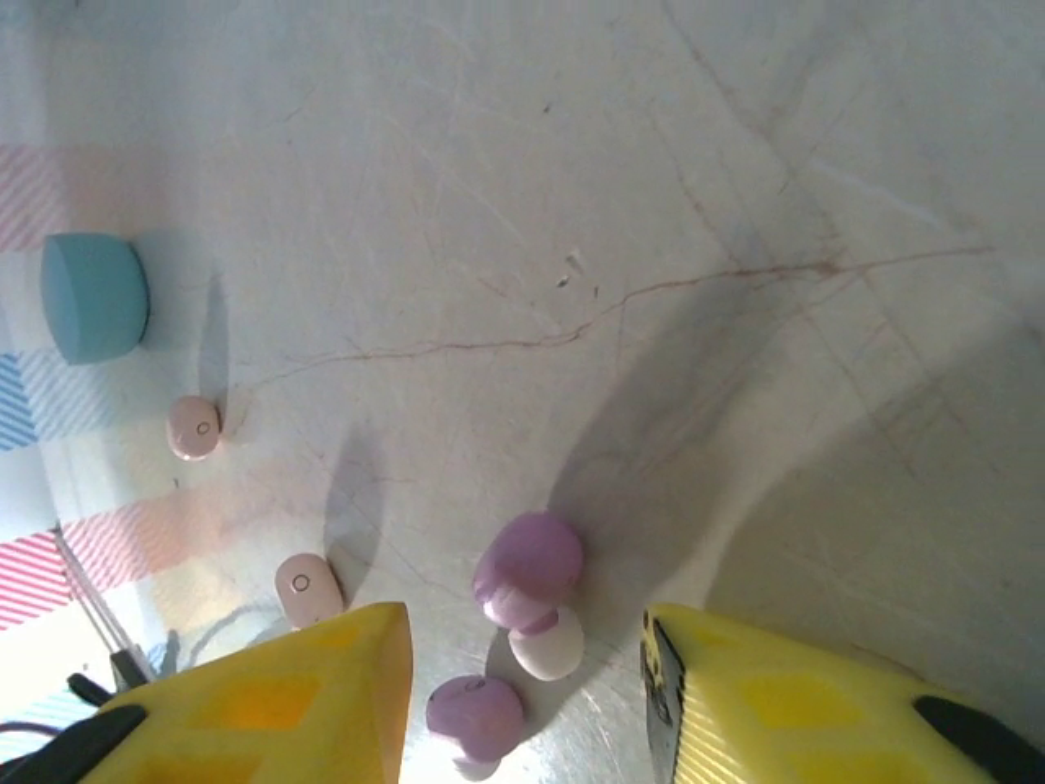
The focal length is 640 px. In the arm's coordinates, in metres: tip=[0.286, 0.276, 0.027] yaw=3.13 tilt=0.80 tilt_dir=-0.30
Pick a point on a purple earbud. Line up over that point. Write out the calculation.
Purple earbud: pixel (526, 572)
Spot straight below the gripper: (552, 618)
Offset right in the picture: about -0.003 m
Offset up in the picture: about 0.008 m
Picture right, in the arm's axes = (cos(yaw), sin(yaw)) = (cos(3.13), sin(3.13)) = (-1.000, 0.012)
Picture up, in the arm's axes = (-sin(yaw), cos(yaw)) = (-0.012, -1.000)
Move = offset right * picture right + offset up * picture up = -0.003 * (-1.000, 0.012) + 0.008 * (-0.012, -1.000) = (0.003, -0.008) m
Goal = tip + move = (0.286, 0.276) + (0.003, -0.008) = (0.289, 0.268) m
Length of the move = sqrt(0.003^2 + (-0.008)^2) = 0.009 m
Already lined up (within 0.02 m)? 0.009 < 0.02, so yes
